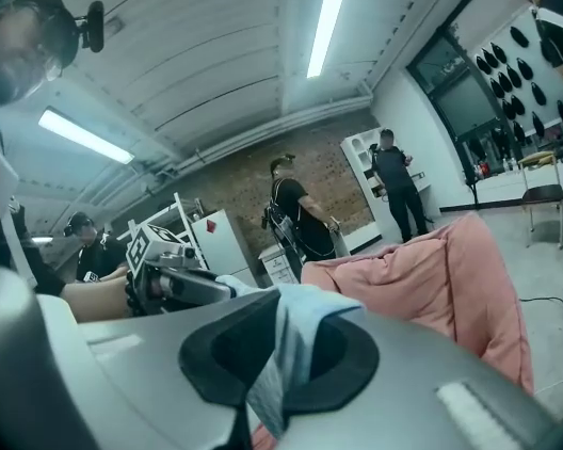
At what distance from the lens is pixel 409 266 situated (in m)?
0.386

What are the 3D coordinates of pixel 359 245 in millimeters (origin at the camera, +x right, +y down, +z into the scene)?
(1401, 389, 2686)

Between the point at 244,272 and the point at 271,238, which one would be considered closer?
the point at 244,272

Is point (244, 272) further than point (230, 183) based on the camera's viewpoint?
No

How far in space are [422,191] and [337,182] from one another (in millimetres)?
1690

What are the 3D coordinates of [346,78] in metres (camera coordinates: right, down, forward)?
(1.096, -2.495, 1.969)

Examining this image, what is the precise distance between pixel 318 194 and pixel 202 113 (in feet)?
7.358

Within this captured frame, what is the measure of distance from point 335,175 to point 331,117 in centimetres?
121.5

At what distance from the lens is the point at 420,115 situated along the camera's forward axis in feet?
5.496

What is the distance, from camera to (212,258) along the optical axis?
2.075 meters

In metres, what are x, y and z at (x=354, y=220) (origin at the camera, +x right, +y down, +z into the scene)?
(1.308, -0.074, 2.702)

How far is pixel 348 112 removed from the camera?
262.3 centimetres

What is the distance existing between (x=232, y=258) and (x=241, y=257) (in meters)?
0.117

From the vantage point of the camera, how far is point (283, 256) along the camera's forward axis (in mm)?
2138

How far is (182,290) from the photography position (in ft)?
0.539

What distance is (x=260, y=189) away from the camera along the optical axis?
2.684m

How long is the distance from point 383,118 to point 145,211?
16.718 feet

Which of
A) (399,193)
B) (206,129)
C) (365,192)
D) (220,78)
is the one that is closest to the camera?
(220,78)

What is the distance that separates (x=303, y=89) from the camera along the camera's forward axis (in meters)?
2.026

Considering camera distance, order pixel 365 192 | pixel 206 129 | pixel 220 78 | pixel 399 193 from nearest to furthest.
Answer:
pixel 220 78
pixel 399 193
pixel 206 129
pixel 365 192

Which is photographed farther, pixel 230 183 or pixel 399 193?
pixel 230 183

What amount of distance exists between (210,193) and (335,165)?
7.549 ft

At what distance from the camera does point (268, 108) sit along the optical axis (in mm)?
2322
